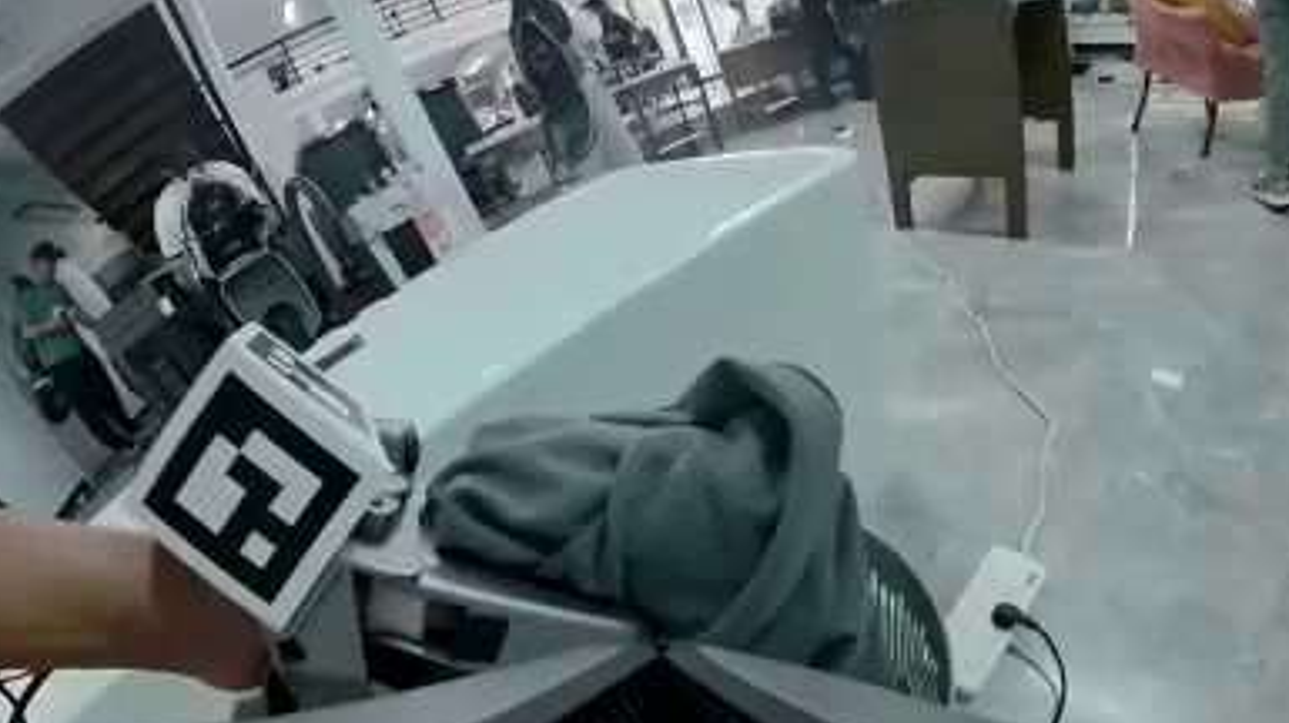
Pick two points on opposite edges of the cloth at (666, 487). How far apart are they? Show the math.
Actual span ≈ 16.6 cm
Opposite edges: (470, 444), (862, 530)
Apparent span = sqrt((862 - 470)^2 + (530 - 444)^2) = 401 px
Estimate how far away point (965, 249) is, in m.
1.383
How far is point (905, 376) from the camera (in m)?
1.056
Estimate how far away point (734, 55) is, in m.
3.736
